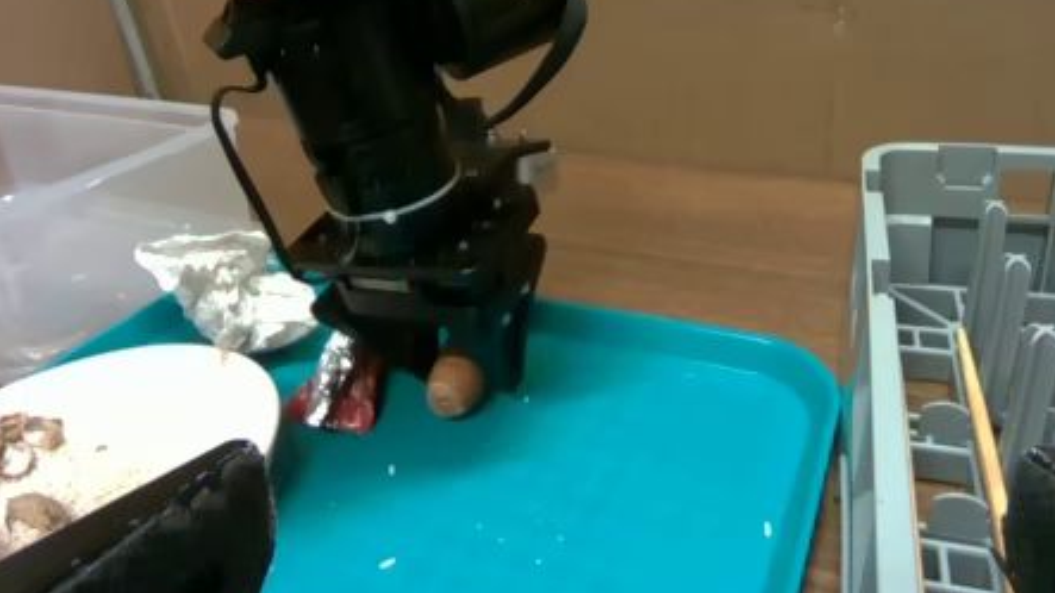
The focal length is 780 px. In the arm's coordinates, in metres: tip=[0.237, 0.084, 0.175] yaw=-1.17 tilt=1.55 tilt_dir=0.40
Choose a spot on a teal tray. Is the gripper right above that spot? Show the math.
Teal tray: pixel (598, 510)
Going straight down, the gripper lands: below the image
Gap right in the image ~ -0.024 m
Gap up in the image ~ 0.168 m
Image right, in the arm's axes = (cos(yaw), sin(yaw)) = (cos(-1.17), sin(-1.17)) = (0.390, -0.921)
Image up, in the arm's axes = (-sin(yaw), cos(yaw)) = (0.921, 0.390)
Move = gap right * image right + gap up * image up = -0.024 * (0.390, -0.921) + 0.168 * (0.921, 0.390) = (0.145, 0.088) m
New position = tip + move = (0.237, 0.084) + (0.145, 0.088) = (0.382, 0.172) m
Distance to move = sqrt(0.145**2 + 0.088**2) = 0.170 m
Lined up (within 0.02 m)? 0.170 >= 0.02, so no
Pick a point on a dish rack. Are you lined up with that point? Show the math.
Dish rack: pixel (989, 256)
Going straight down, the gripper lands: below the image
Gap right in the image ~ 0.173 m
Gap up in the image ~ 0.273 m
Image right, in the arm's axes = (cos(yaw), sin(yaw)) = (cos(-1.17), sin(-1.17)) = (0.390, -0.921)
Image up, in the arm's axes = (-sin(yaw), cos(yaw)) = (0.921, 0.390)
Move = gap right * image right + gap up * image up = 0.173 * (0.390, -0.921) + 0.273 * (0.921, 0.390) = (0.319, -0.053) m
New position = tip + move = (0.237, 0.084) + (0.319, -0.053) = (0.556, 0.031) m
Distance to move = sqrt(0.319**2 + (-0.053)**2) = 0.323 m
Lined up (within 0.02 m)? 0.323 >= 0.02, so no
